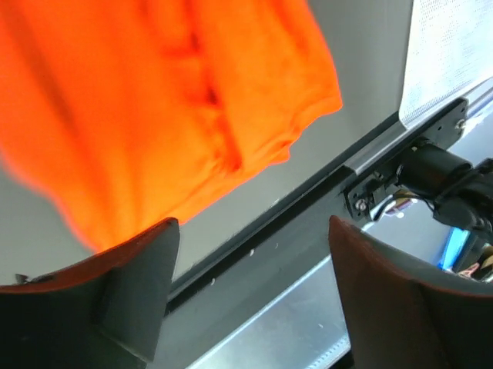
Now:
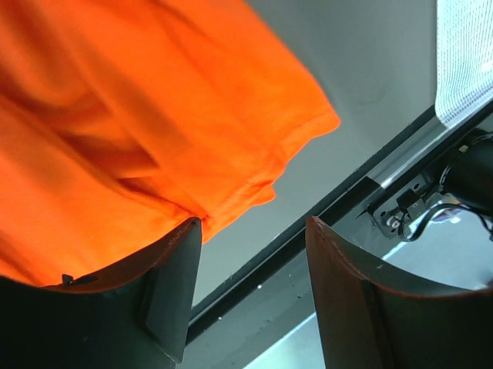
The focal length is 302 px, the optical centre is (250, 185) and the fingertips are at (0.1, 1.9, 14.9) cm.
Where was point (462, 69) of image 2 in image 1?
[421, 85]
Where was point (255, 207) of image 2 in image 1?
[271, 167]
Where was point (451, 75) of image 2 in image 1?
[412, 89]
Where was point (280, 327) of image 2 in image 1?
[259, 299]
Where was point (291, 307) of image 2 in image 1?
[272, 278]
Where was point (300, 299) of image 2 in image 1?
[281, 271]
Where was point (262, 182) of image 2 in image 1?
[285, 141]
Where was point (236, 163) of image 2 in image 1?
[271, 120]
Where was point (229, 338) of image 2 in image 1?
[216, 305]
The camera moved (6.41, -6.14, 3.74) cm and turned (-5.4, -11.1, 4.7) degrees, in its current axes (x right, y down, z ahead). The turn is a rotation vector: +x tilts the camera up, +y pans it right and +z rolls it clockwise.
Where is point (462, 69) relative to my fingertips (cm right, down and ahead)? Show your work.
Same point in image 1: (421, 85)
Lens distortion: small
Corrected for the turn = (421, 85) rotated by (5.4, 11.1, -4.7) degrees = (507, 15)
Shift in y = 15 - 69 = -54 px
Pixels from centre = 15 - 185 = -170 px
Depth = (focal length * move down - pixels from centre * move ahead) / shift = (302 * (-6.14) - (-170) * 3.74) / (-54) = (-1854.28 - (-635.8)) / (-54) = -1218.48 / (-54) = 22.6 cm
Right of the camera: about 16.1 cm
Down from the camera: about -8.8 cm
From the fingertips = (right, down, depth) - fingertips = (16.1, -8.8, 22.6) - (0.1, 1.9, 14.9) = (16.0, -10.7, 7.7) cm
Between the fingers? no
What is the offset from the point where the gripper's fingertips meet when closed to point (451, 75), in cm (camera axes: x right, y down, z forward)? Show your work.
Same point in image 1: (412, 89)
Lens distortion: small
Corrected for the turn = (412, 89) rotated by (5.4, 11.1, -4.7) degrees = (495, 22)
Shift in y = 22 - 75 = -53 px
Pixels from centre = 22 - 185 = -163 px
Depth = (focal length * move down - pixels from centre * move ahead) / shift = (302 * (-6.14) - (-163) * 3.74) / (-53) = (-1854.28 - (-609.62)) / (-53) = -1244.66 / (-53) = 23.5 cm
Right of the camera: about 15.9 cm
Down from the camera: about -8.6 cm
From the fingertips = (right, down, depth) - fingertips = (15.9, -8.6, 23.5) - (0.1, 1.9, 14.9) = (15.8, -10.5, 8.6) cm
Between the fingers? no
